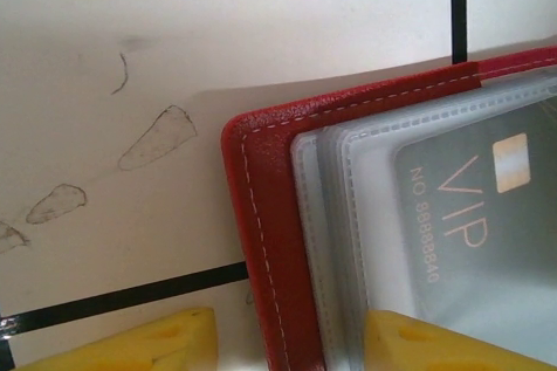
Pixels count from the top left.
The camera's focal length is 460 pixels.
what move, relative to the hand itself, reaches the red card holder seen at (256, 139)
[centimeters]

left 0.6 / up 3.9 / forward 0.7

